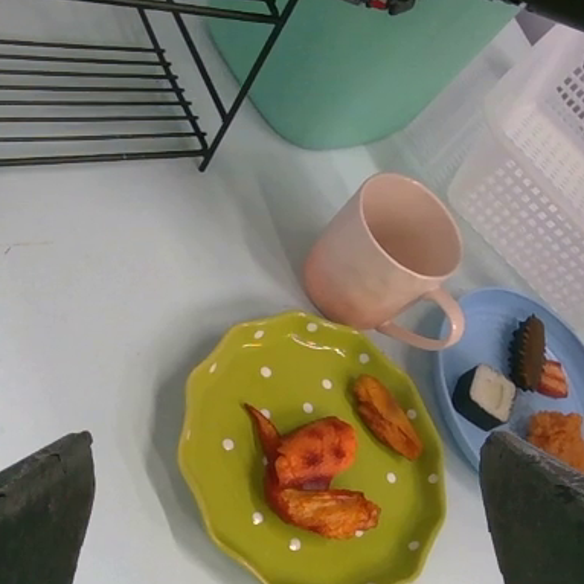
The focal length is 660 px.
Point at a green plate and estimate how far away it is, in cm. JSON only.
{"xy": [285, 362], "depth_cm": 45.0}
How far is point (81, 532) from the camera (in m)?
0.14
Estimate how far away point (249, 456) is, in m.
0.41
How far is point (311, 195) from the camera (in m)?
0.55
